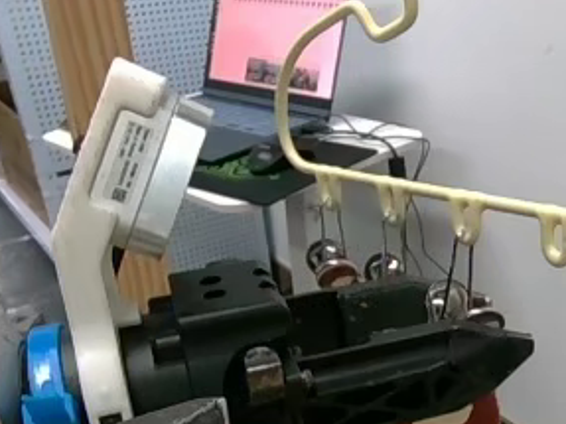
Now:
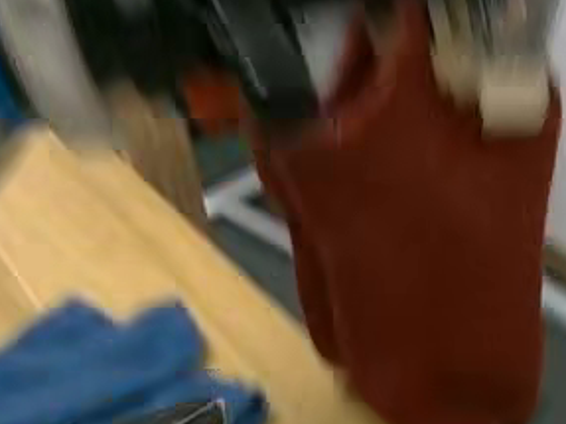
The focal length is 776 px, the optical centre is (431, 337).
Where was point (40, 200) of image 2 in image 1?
out of view
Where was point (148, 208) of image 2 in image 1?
out of view
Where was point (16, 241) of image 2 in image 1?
out of view
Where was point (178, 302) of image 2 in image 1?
out of view
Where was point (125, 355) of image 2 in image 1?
out of view
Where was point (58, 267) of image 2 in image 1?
out of view
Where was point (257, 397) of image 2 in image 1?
out of view
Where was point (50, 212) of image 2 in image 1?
out of view
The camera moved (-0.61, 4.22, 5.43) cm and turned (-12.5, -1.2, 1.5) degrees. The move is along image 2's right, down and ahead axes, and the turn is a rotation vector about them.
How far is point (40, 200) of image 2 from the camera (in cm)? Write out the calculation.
Same point in image 1: out of view, so can't triangulate
Depth by eye ≈ 53.0 cm
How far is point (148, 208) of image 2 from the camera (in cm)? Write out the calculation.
Same point in image 1: out of view, so can't triangulate
Depth by eye ≈ 52.5 cm
